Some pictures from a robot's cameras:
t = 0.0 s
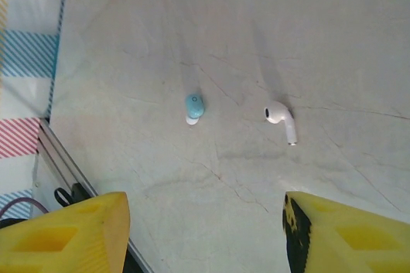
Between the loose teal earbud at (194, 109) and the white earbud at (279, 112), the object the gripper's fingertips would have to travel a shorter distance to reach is the white earbud.
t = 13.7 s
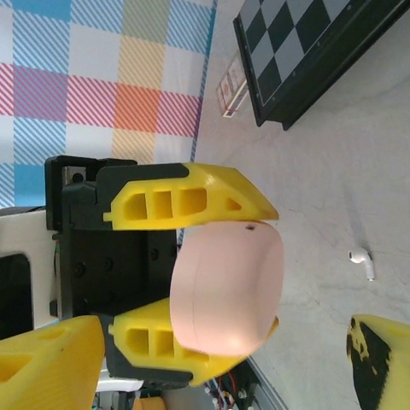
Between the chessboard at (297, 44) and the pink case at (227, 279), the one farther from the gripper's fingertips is the chessboard.
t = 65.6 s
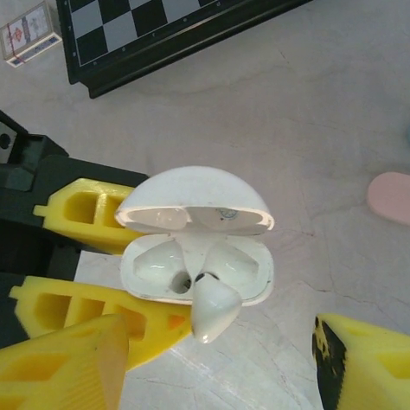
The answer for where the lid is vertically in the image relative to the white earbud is up.
